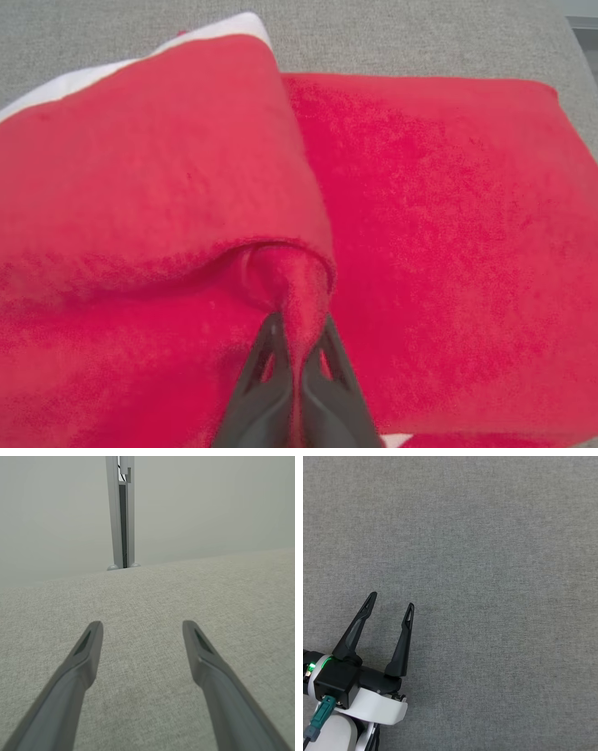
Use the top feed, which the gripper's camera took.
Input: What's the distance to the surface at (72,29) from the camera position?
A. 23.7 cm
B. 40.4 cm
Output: A
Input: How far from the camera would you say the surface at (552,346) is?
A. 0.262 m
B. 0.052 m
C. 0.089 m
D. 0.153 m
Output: D
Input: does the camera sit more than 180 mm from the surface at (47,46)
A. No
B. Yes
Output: B
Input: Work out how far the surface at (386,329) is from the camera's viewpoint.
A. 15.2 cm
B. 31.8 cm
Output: A
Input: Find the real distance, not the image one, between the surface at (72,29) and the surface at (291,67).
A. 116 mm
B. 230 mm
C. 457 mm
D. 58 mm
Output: A
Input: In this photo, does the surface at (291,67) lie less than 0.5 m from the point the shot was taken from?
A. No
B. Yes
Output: B
